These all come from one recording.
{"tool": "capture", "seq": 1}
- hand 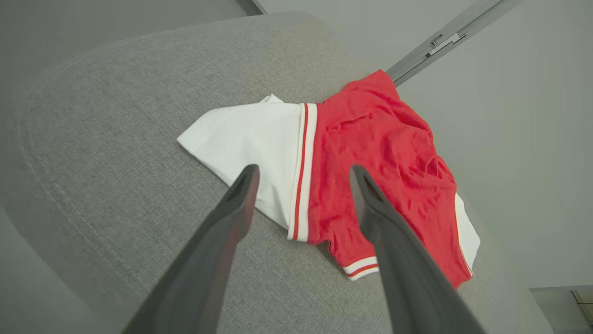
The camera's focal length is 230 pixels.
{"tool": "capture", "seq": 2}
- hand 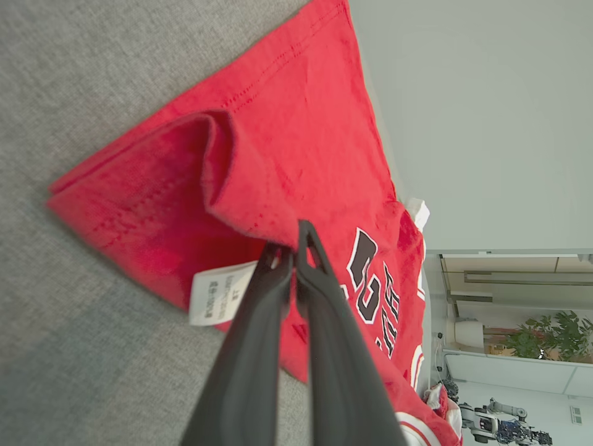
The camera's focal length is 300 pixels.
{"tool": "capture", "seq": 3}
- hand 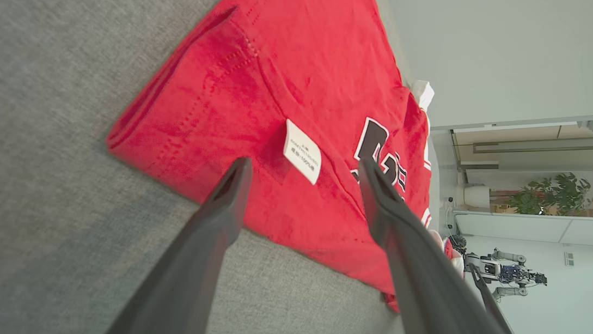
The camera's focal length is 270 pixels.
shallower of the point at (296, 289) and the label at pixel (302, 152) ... The label at pixel (302, 152).
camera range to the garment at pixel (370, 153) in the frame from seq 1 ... 26.0cm.
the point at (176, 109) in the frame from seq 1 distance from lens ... 17.7cm.
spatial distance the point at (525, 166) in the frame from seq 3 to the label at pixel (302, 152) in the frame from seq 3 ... 458.1cm.
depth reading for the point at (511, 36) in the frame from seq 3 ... 58.1cm.
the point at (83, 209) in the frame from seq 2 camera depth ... 8.2cm.
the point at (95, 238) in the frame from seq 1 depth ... 13.5cm.
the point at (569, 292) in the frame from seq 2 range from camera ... 340.2cm.
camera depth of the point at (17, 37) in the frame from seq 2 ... 6.7cm.
